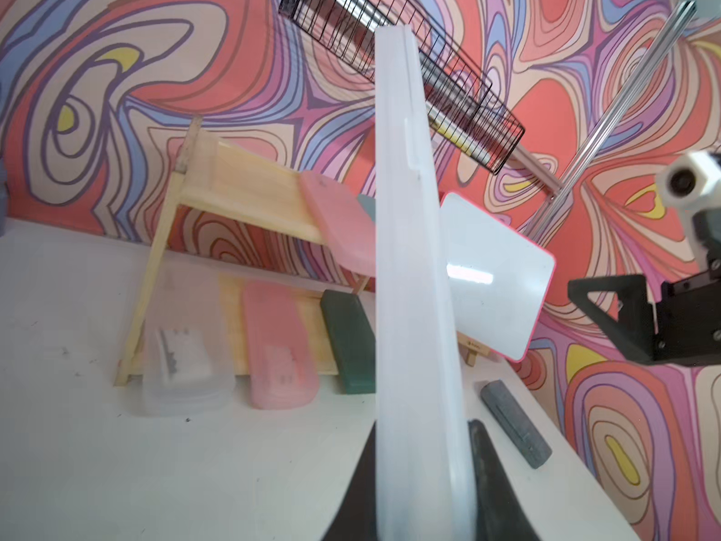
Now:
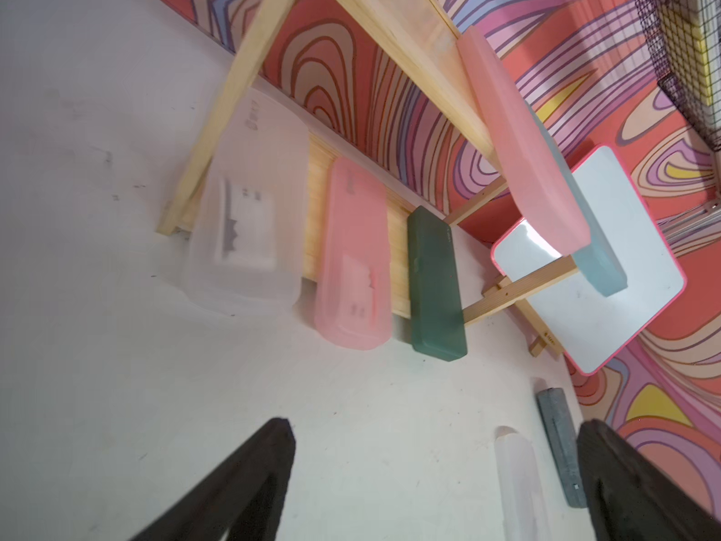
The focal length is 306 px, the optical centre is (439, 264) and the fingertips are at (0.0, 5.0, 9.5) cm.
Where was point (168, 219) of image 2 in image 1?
[121, 372]
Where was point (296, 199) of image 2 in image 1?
[217, 323]
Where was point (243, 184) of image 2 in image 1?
[173, 327]
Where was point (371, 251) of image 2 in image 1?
[289, 336]
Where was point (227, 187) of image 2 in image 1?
[161, 333]
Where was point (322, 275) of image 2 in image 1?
[252, 367]
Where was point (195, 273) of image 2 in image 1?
[151, 397]
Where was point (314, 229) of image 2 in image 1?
[239, 339]
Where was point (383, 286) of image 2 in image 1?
[305, 356]
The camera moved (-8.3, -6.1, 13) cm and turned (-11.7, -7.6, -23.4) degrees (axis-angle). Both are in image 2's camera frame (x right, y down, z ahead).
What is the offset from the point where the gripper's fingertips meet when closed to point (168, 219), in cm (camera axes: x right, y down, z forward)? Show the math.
Same point in image 1: (121, 372)
Lens distortion: small, but non-square pixels can throw off triangulation
Depth by eye ≈ 21.5 cm
Right of the camera ≈ -19.1 cm
Down from the camera ≈ -2.9 cm
Offset = (right, down, depth) - fingertips = (-19.1, -2.9, 21.5) - (0.0, 5.0, 9.5) = (-19.1, -7.9, 12.0) cm
Between the fingers? no
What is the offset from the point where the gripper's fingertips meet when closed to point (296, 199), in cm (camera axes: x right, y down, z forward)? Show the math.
Same point in image 1: (217, 323)
Lens distortion: small, but non-square pixels can throw off triangulation
Depth by eye ≈ 28.5 cm
Right of the camera ≈ -13.3 cm
Down from the camera ≈ -5.6 cm
Offset = (right, down, depth) - fingertips = (-13.3, -5.6, 28.5) - (0.0, 5.0, 9.5) = (-13.3, -10.6, 19.0) cm
Between the fingers? no
